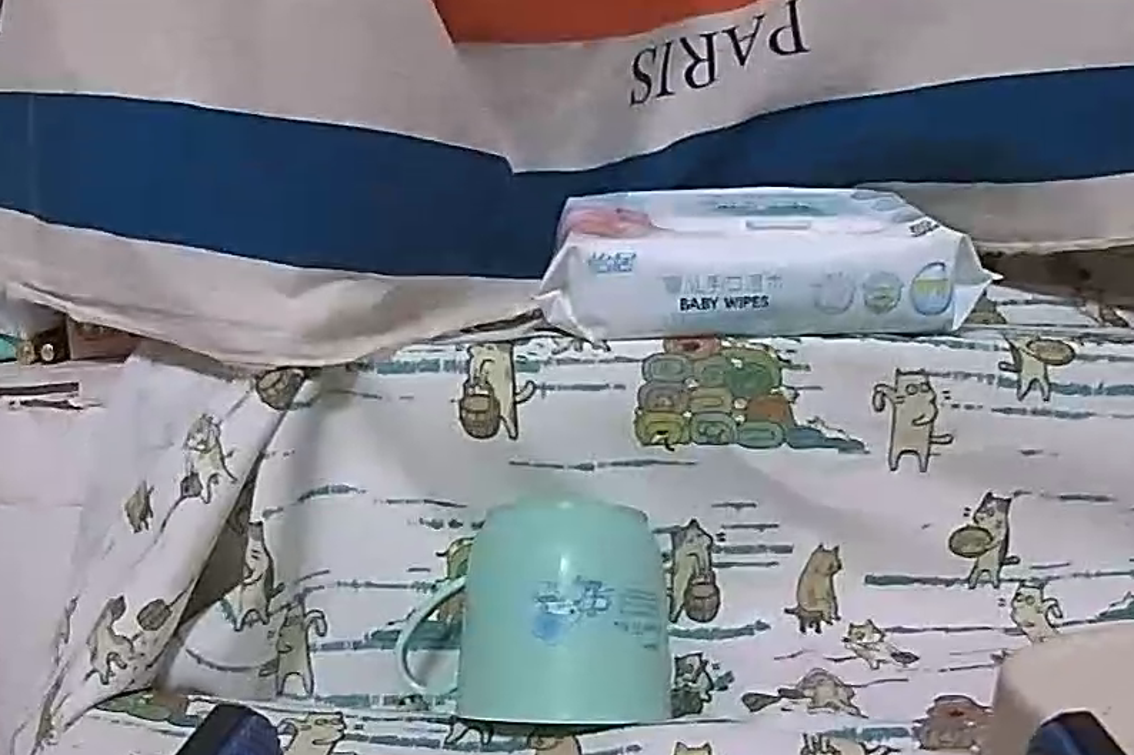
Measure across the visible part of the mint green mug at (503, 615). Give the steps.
Real span ≈ 10.9 cm
Opposite edges: (410, 620), (665, 607)
Apparent span = √((665 - 410)² + (620 - 607)²) = 255 px
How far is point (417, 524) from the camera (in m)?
0.403
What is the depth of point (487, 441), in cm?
39.0
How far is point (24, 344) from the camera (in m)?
0.399
